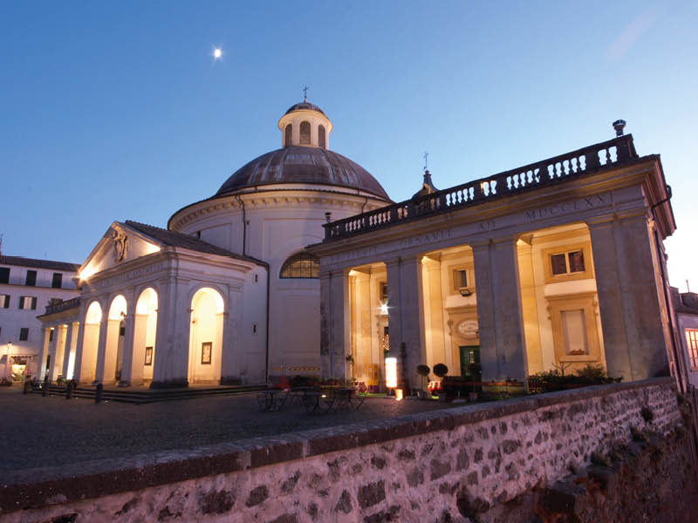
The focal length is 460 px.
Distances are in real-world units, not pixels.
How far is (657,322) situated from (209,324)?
1964 cm

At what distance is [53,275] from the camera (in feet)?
137

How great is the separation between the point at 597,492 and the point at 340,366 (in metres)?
12.2

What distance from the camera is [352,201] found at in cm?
2633

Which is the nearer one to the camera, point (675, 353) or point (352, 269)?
point (675, 353)

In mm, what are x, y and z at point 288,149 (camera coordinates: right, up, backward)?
(-3953, 7320, -30015)

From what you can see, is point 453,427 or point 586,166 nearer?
point 453,427

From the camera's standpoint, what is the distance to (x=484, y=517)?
404 cm

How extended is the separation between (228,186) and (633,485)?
1035 inches

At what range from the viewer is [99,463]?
83.9 inches

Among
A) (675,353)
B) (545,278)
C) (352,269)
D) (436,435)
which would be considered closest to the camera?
(436,435)

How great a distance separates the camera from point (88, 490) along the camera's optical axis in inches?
74.6

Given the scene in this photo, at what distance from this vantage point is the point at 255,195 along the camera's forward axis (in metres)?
25.6

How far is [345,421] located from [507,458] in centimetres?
558

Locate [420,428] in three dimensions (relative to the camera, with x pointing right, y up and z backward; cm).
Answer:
(54, -127, -352)

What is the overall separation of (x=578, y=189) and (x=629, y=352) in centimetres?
444

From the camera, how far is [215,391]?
19.6 metres

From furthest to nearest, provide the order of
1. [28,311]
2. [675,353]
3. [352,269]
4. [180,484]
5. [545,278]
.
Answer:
1. [28,311]
2. [352,269]
3. [545,278]
4. [675,353]
5. [180,484]

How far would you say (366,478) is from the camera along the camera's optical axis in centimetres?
308

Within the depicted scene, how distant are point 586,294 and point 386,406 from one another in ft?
23.7

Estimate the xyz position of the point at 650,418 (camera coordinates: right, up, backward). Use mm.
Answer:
(5574, -2909, -8567)

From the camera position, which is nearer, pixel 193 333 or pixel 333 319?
pixel 333 319

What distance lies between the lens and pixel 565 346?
14734 mm
